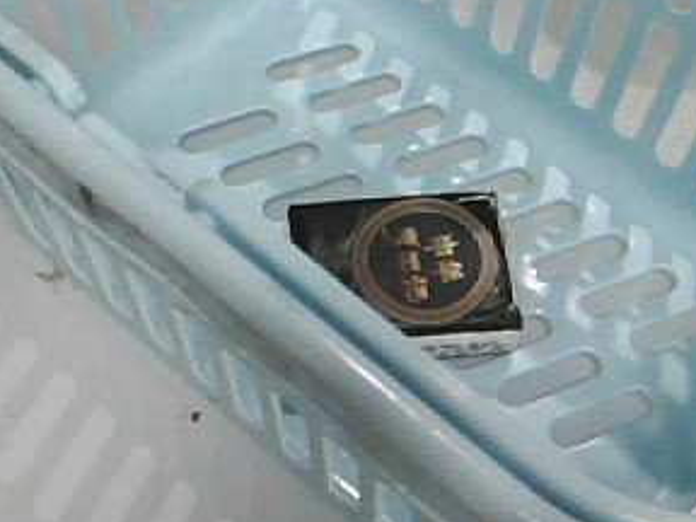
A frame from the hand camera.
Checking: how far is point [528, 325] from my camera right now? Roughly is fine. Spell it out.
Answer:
Forty-one centimetres
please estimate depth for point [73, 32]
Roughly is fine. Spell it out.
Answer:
Forty-one centimetres
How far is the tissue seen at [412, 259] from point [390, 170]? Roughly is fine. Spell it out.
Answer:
Six centimetres
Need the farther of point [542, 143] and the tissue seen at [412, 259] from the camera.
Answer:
Point [542, 143]
